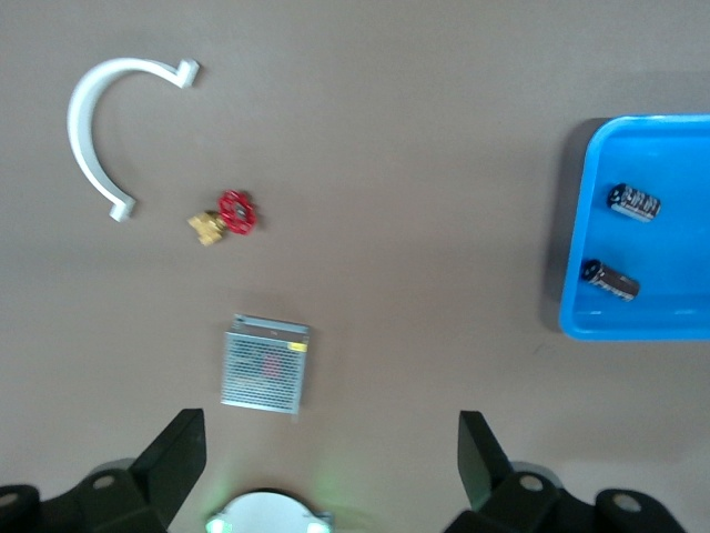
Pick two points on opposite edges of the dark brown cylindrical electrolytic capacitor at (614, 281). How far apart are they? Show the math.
Real size ~ 7.0 cm
Edge pixels: (584, 266), (638, 293)
Apparent size = sqrt((638 - 584)**2 + (293 - 266)**2) = 60 px
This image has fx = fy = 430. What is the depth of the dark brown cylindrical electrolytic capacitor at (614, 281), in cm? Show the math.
Distance = focal length * real size / apparent size = 430 * 7.0 / 60 = 50.2 cm
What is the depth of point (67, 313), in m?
0.567
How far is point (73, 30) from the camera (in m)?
0.449
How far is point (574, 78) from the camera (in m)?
0.456
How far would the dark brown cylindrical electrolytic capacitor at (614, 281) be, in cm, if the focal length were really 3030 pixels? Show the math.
Distance = focal length * real size / apparent size = 3030 * 7.0 / 60 = 353.5 cm
